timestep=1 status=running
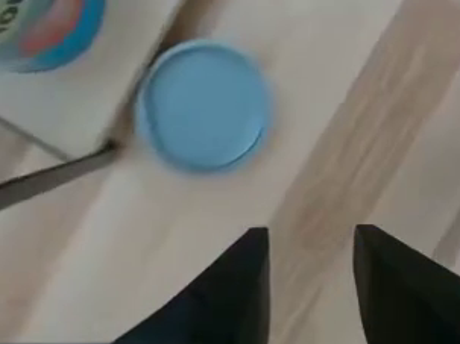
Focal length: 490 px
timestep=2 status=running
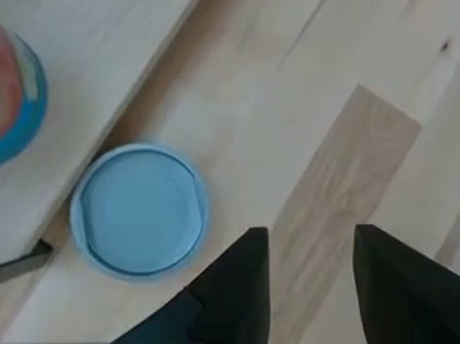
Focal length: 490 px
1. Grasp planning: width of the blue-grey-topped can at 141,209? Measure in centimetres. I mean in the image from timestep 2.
6.4
